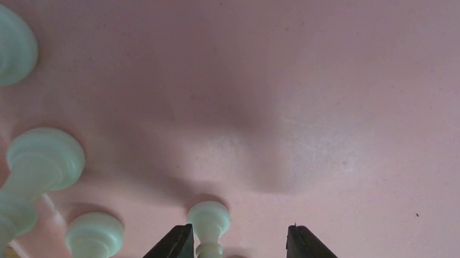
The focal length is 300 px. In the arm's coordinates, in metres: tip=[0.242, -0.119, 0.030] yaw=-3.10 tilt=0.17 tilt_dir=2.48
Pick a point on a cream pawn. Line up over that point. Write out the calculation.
Cream pawn: pixel (208, 220)
Spot straight below the gripper: (235, 208)
Offset right in the picture ≈ -0.011 m
Offset up in the picture ≈ 0.000 m
Picture right, in the arm's axes = (cos(yaw), sin(yaw)) = (cos(-3.10), sin(-3.10)) = (-0.999, -0.042)
Picture up, in the arm's axes = (-sin(yaw), cos(yaw)) = (0.042, -0.999)
Move = offset right × picture right + offset up × picture up = -0.011 × (-0.999, -0.042) + 0.000 × (0.042, -0.999) = (0.011, 0.000) m
New position = tip + move = (0.242, -0.119) + (0.011, 0.000) = (0.253, -0.119) m
Distance to move = √(0.011² + 0.000²) = 0.011 m
Lined up before moving (within 0.02 m)? 0.011 < 0.02, so yes
